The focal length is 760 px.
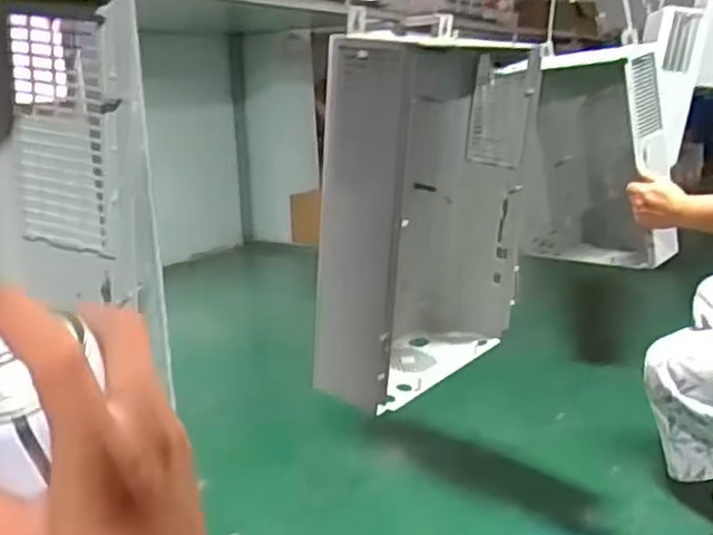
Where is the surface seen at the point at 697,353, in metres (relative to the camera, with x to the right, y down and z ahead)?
(0.610, 0.154, 1.360)

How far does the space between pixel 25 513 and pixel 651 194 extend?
1332 millimetres

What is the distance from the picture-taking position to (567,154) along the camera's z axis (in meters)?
1.691

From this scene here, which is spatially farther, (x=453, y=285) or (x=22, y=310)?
(x=453, y=285)

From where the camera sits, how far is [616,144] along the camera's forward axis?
5.243ft

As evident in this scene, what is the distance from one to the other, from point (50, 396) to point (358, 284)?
59.4 cm

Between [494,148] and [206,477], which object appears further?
[206,477]

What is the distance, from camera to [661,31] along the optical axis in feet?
6.768

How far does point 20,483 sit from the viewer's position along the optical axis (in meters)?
0.307

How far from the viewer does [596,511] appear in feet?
6.452

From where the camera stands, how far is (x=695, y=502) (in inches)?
67.26

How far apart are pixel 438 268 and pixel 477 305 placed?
8.0 centimetres

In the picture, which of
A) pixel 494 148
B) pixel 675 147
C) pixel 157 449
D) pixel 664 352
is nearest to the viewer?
pixel 157 449

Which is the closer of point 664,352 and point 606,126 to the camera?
point 664,352

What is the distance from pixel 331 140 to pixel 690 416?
3.008ft

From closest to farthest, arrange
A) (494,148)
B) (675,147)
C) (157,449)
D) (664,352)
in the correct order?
(157,449), (494,148), (664,352), (675,147)

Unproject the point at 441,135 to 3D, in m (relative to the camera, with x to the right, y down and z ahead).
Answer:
(0.122, -0.189, 1.091)

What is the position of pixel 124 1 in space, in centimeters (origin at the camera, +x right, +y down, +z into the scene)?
(-54.0, -61.7, 176.7)

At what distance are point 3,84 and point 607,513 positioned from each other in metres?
1.858

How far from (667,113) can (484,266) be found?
3.925 feet

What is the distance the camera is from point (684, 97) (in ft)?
6.545

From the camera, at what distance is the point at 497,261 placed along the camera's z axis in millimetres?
1107

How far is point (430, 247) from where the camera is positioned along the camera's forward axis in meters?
1.130
